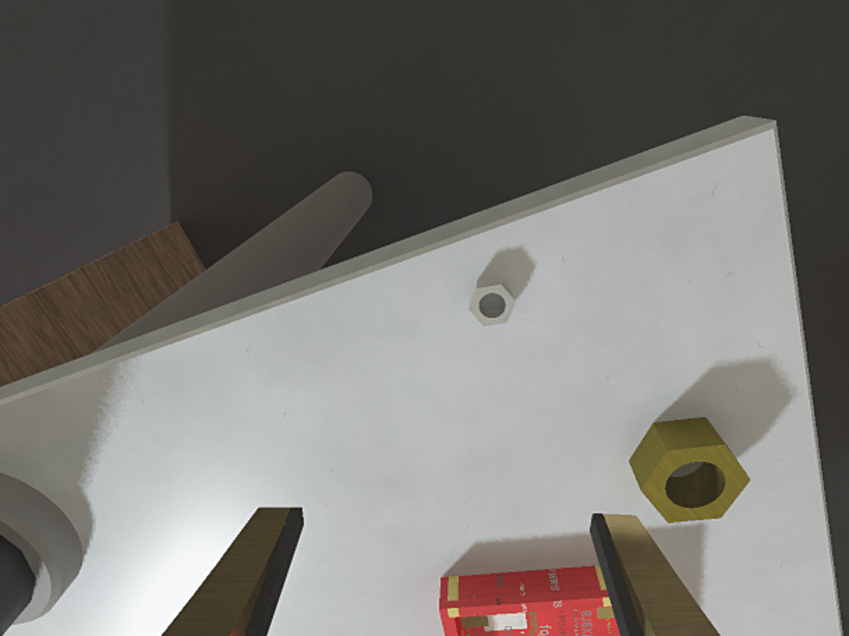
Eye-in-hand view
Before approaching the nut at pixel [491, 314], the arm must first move 1.6 centimeters to the right and 0.1 centimeters up.
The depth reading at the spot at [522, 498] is 26.4 centimeters.
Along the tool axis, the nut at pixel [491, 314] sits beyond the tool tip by 11.0 centimeters.
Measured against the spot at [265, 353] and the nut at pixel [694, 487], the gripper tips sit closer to the spot at [265, 353].
